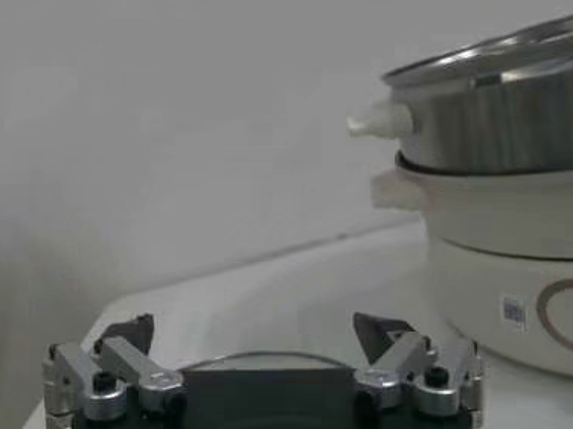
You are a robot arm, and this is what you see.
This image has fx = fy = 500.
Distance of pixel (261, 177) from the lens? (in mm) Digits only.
714
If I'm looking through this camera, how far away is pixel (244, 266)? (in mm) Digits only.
727
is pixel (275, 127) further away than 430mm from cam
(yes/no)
Yes
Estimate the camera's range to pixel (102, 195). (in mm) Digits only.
710
